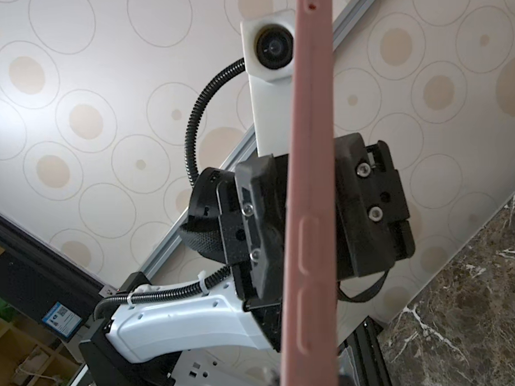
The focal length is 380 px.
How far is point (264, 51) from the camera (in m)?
0.216
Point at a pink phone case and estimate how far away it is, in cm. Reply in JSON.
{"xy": [310, 365], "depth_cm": 7.5}
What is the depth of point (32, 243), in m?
0.700
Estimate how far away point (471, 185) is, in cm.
73.8
